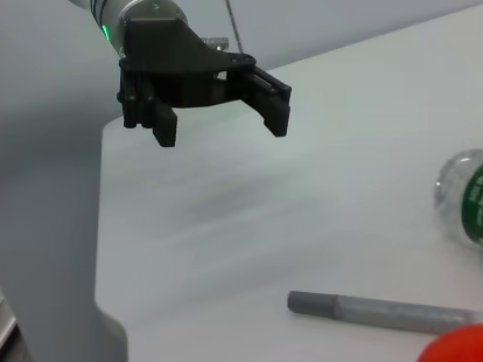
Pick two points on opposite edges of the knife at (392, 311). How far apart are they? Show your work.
Real size ≈ 1.6 cm
Opposite edges: (391, 329), (394, 301)
Apparent size = √((394 - 391)² + (329 - 301)²) = 28 px
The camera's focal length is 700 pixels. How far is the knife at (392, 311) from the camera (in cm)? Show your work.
Distance = focal length × real size / apparent size = 700 × 1.6 / 28 = 40.0 cm
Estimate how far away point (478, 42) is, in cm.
81.0
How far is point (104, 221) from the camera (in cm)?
65.0
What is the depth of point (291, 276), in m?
0.496
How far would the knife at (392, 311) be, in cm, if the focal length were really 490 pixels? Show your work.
Distance = focal length × real size / apparent size = 490 × 1.6 / 28 = 28.0 cm
